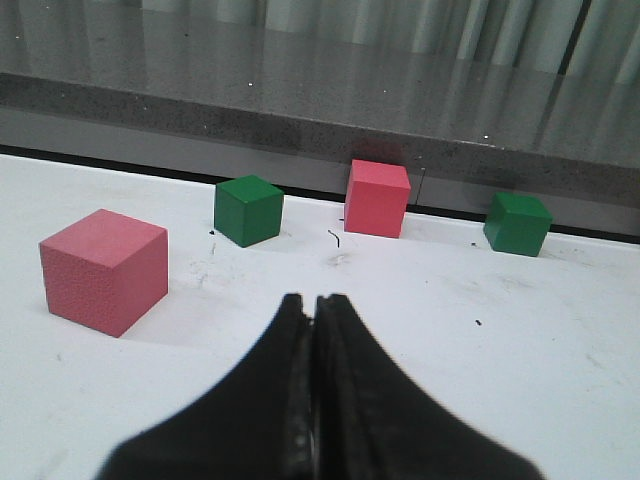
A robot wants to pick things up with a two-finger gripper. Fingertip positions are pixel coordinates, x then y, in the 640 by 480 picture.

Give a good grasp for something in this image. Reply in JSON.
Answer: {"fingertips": [[216, 231], [291, 211]]}

